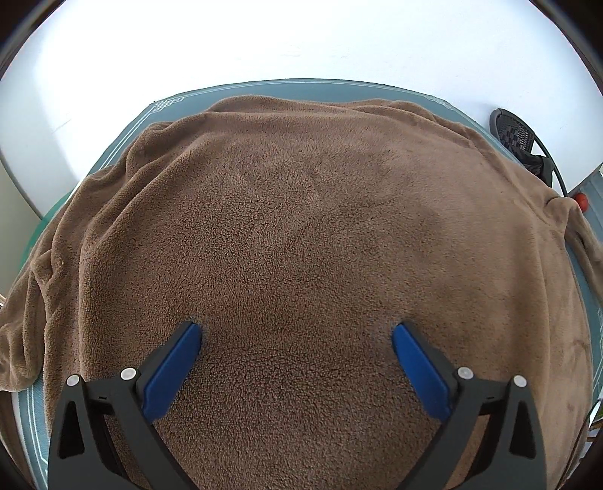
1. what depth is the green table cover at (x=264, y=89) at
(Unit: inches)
approx. 13.9 in
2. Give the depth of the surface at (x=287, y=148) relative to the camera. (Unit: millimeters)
approx. 189 mm
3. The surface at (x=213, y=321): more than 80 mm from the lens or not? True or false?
true
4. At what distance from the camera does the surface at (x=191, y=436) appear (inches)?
approx. 3.0 in
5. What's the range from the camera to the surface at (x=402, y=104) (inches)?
approx. 9.9 in
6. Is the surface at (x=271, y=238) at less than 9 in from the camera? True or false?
true
